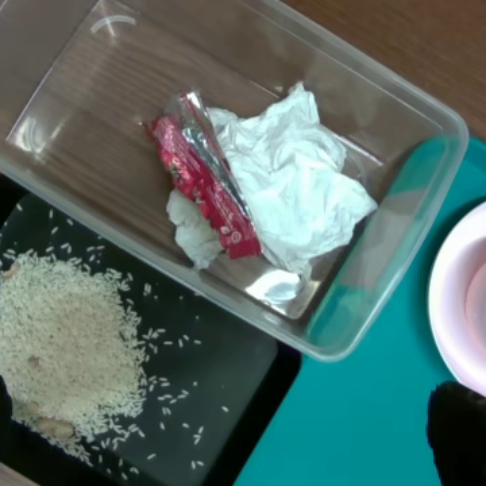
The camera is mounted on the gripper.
(1) Forward gap along the gripper's axis between gripper tips and the red wrapper seen at column 182, row 130 (mm)? Number only.
Solution: 255
(2) pointing at the red wrapper seen at column 182, row 130: required horizontal and vertical move
(in mm) Number only. Use signs: + is left and up.
Solution: (29, 6)
(3) Figure out whether the black tray seen at column 239, row 353 lies left or right of the hand.
Solution: right
(4) Horizontal alignment with the white tissue seen at column 308, row 203 requires moving which way, left or right?
Solution: right
(5) Would a 100 millimeters advance of the TCP along its approach vector fall short of the black tray seen at column 239, row 353? Reply YES or NO.
Solution: YES.
